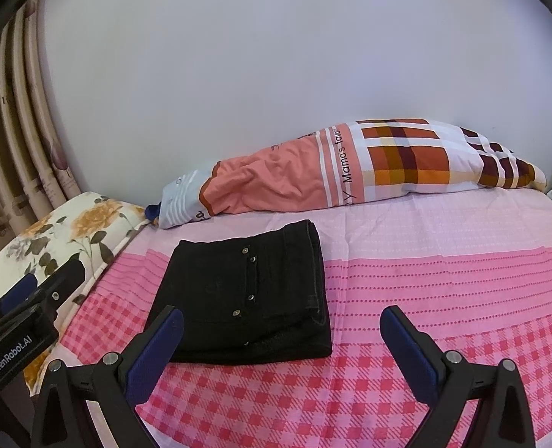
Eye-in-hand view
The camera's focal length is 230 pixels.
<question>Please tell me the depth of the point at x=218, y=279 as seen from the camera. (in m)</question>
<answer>0.319 m</answer>
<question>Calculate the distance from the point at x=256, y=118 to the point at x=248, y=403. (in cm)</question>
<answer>58.0 cm</answer>
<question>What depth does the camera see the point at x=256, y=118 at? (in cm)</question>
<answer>54.8 cm</answer>
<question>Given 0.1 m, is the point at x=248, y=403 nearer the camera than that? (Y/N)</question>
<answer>N</answer>
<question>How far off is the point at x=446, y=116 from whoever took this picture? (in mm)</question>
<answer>423 mm</answer>
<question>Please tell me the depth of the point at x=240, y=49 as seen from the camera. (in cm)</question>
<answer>44.9 cm</answer>
